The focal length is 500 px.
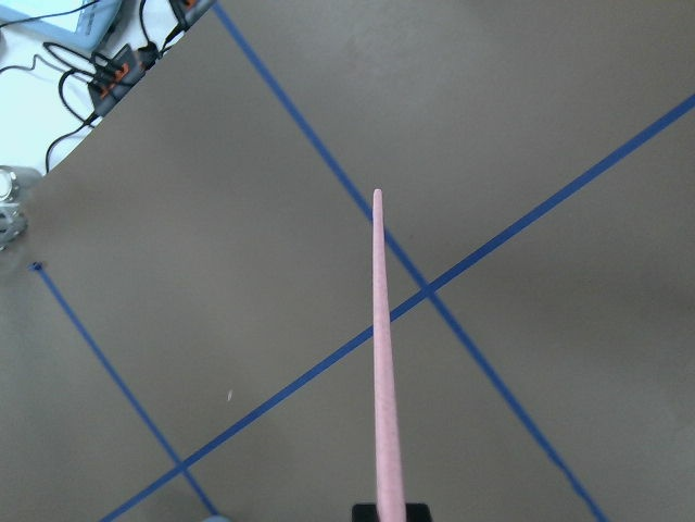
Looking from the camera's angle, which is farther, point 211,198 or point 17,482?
point 17,482

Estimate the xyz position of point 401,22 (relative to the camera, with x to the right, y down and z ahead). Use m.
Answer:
(0.054, -0.243, 0.515)

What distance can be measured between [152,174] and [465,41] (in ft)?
1.27

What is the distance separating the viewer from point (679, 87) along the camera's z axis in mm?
460

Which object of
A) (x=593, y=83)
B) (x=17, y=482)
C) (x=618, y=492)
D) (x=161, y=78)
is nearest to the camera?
(x=593, y=83)

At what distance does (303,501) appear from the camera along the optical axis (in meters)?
0.60

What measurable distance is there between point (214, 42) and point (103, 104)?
0.721ft

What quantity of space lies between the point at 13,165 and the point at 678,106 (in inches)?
33.78

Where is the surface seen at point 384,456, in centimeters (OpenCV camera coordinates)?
(1.1, 5.9, 15.0)

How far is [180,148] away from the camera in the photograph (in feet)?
1.95

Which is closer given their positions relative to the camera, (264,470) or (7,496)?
(264,470)

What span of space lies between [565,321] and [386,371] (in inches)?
14.32

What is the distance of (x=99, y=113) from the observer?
0.69 meters

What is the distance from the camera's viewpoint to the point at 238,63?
1.852 feet

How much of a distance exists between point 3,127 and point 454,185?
2.250 ft

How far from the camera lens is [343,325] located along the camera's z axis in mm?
565

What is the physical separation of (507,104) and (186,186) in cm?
37.0

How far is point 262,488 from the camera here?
61.4 centimetres

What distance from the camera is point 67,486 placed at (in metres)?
0.69

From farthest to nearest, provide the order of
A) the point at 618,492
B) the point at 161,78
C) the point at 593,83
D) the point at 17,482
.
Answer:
the point at 17,482
the point at 161,78
the point at 618,492
the point at 593,83

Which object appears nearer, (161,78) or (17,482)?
(161,78)

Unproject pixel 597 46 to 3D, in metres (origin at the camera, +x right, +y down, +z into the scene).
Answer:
(0.235, -0.201, 0.472)

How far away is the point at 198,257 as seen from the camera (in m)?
0.60
